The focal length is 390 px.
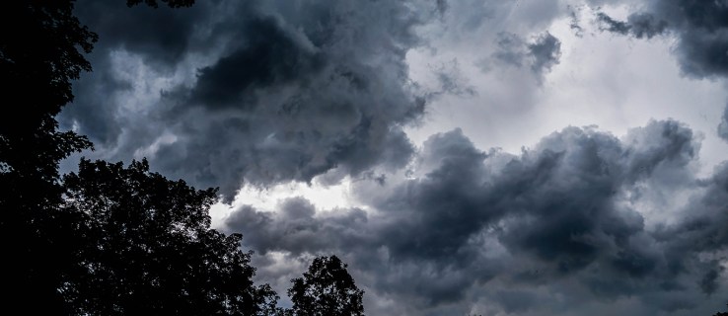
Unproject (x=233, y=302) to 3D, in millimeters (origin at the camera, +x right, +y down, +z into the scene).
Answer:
(-9433, 10430, 28266)

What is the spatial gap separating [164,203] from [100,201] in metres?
3.55

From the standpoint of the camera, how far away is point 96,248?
22266 millimetres

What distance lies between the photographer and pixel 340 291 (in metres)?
38.3

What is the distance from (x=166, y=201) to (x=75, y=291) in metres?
8.13

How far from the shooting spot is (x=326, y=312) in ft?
124

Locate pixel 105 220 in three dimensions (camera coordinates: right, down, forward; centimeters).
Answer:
(-1595, 386, 2412)

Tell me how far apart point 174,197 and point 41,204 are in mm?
16933

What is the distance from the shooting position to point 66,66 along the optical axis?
10.0 meters

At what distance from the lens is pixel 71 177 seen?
23.9m

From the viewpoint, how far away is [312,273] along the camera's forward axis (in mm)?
38562

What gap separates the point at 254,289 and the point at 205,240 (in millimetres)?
5602

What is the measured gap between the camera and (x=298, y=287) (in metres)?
38.5

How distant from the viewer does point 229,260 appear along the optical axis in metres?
28.6

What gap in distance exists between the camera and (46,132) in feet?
31.6

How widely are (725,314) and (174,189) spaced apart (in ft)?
227

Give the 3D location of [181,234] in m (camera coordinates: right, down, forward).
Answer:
(-12.33, 5.15, 26.39)
